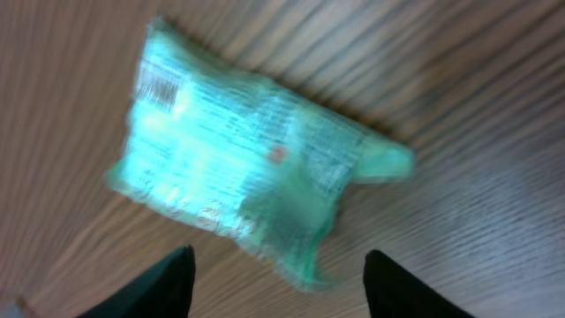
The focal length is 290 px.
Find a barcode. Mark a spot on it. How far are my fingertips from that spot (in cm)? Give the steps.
Where the fingertips would meet: at (279, 262), depth ≈ 9.5 cm
Barcode: at (157, 79), depth ≈ 12.3 cm
Ahead = object depth − fingertip depth = 12.3 − 9.5 = 2.8 cm
Right of the fingertips ≈ -5.3 cm
Down from the fingertips ≈ -6.8 cm
Distance = √(ahead² + right² + down²) = √(2.8² + (-5.3)² + (-6.8)²) = 9.1 cm
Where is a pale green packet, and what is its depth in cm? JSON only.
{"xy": [244, 158], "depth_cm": 12.2}
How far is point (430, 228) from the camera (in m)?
0.125
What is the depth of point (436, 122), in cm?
11.0
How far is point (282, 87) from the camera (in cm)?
12.5
